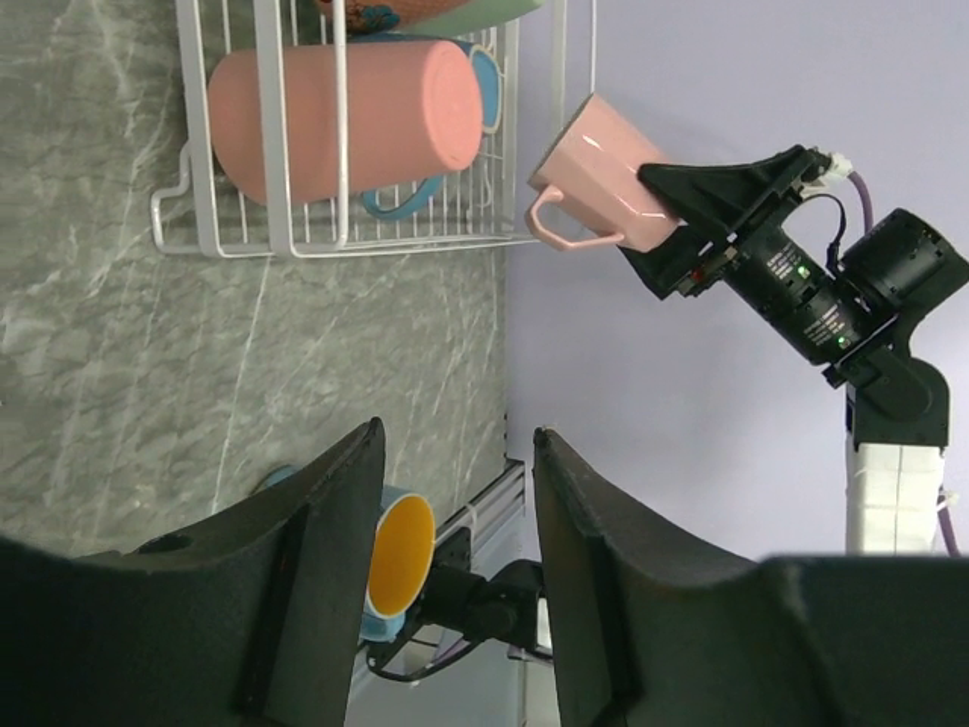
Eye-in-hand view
(1) Along the approach direction, how far is the held mug at (x=604, y=174) past the fingertips?
a: 589 mm
b: 302 mm
c: 155 mm
d: 79 mm
Solution: b
(2) Along the approach direction, how far is the salmon cup at (x=348, y=114) past the fingertips?
a: 64 mm
b: 320 mm
c: 187 mm
d: 109 mm
Solution: c
(3) How far left or right should I steer the arm to line up with the held mug at (x=604, y=174)?
a: 91 mm right
b: 91 mm left
Solution: a
(4) How big is the sideways gap from the hand to the salmon cup at (x=348, y=114), and which way?
a: 59 mm right
b: 59 mm left
Solution: b
